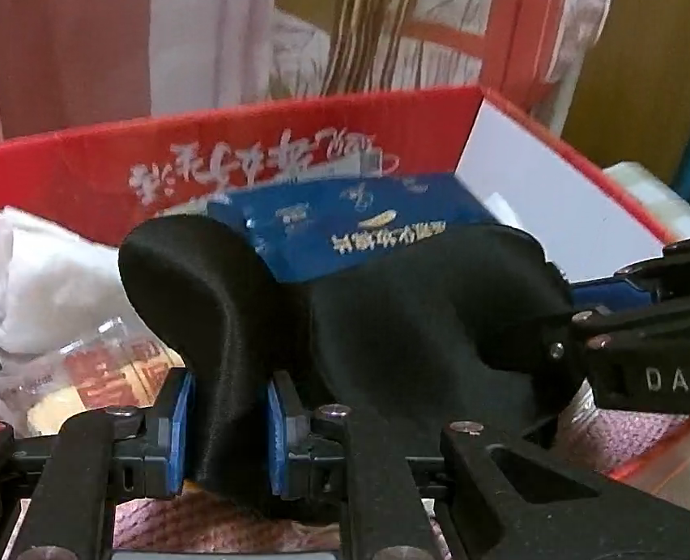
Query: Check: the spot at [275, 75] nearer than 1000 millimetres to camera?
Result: yes
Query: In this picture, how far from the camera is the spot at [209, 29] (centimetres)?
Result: 37.3 centimetres
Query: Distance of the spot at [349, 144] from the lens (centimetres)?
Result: 31.0 centimetres
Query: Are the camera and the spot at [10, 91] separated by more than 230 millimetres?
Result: yes
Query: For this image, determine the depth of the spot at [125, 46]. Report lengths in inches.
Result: 13.8 inches
